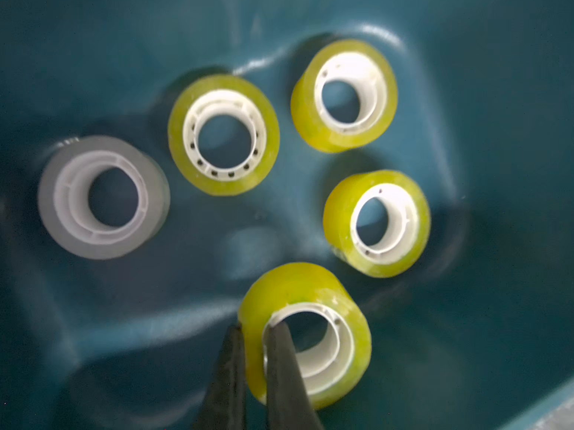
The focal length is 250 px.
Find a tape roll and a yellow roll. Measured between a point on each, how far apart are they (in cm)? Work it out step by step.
Tape roll: at (79, 162), depth ≈ 10.0 cm
Yellow roll: at (350, 61), depth ≈ 11.6 cm
Difference in the image plane ≈ 12.4 cm
Depth difference = 11.6 - 10.0 = 1.6 cm
Straight-line distance = √(difference in the image plane² + depth difference²) = √(12.4² + 1.6²) = 12.5 cm
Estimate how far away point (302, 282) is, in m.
0.09
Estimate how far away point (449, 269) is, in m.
0.14
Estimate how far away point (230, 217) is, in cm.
12.6
